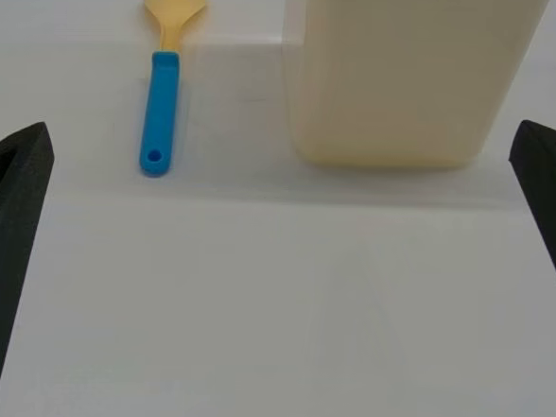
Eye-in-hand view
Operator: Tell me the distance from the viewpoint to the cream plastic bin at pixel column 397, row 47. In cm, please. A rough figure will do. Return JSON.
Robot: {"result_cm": 24}
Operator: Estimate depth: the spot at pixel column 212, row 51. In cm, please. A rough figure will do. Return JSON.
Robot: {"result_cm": 35}
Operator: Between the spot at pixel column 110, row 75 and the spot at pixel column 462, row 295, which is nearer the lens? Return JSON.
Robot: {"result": "spot at pixel column 462, row 295"}
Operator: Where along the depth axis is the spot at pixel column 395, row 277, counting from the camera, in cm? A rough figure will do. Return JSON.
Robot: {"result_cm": 24}
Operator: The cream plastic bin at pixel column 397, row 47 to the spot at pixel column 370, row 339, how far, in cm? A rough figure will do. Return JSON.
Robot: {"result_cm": 11}
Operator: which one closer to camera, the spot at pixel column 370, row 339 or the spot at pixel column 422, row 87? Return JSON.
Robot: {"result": "spot at pixel column 370, row 339"}
